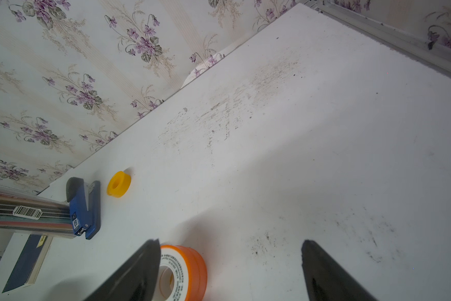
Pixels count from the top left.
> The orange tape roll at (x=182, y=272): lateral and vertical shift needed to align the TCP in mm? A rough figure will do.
Left: 49 mm, then down: 109 mm
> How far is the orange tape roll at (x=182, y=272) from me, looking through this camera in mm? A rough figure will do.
190 mm
